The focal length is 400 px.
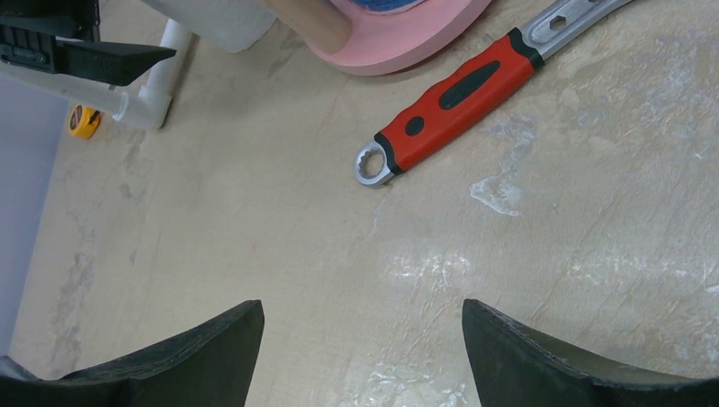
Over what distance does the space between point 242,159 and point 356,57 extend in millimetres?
158

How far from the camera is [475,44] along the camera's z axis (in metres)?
0.253

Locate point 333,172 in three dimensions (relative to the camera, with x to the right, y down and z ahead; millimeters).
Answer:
(-20, -23, 303)

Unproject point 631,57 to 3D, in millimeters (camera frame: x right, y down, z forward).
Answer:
(140, -75, 200)

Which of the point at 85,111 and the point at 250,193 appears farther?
the point at 85,111

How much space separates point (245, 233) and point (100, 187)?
329mm

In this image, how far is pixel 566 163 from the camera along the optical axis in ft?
0.684

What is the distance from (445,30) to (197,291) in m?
0.309

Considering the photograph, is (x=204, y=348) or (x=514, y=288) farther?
(x=514, y=288)

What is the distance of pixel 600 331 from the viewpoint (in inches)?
7.27

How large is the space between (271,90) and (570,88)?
0.831 feet

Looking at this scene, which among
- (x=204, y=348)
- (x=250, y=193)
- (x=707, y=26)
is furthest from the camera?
(x=250, y=193)

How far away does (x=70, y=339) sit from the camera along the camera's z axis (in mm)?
513

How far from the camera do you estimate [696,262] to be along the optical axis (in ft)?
0.556

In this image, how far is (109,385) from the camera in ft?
0.194

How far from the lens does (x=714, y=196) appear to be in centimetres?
17.0

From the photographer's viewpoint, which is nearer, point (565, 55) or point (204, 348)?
point (204, 348)

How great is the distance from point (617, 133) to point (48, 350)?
70.0 cm

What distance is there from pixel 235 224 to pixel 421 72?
208 mm

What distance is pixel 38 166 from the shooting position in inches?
26.69

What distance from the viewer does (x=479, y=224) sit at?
0.752 feet

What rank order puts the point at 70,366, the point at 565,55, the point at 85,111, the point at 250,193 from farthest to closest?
1. the point at 85,111
2. the point at 70,366
3. the point at 250,193
4. the point at 565,55

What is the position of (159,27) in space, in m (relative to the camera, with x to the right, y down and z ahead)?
(-0.273, -0.239, 0.539)
